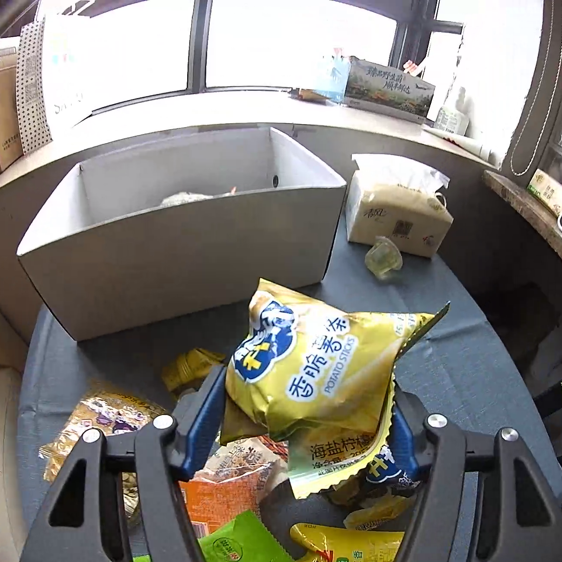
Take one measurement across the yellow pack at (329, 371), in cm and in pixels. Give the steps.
True size ≈ 5.8 cm
Edges: (234, 352), (389, 384)
Size in pixels = √((389 - 234)² + (384 - 352)²) = 158 px
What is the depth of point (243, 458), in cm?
15.6
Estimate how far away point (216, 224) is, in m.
0.189
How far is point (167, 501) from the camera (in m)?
0.042
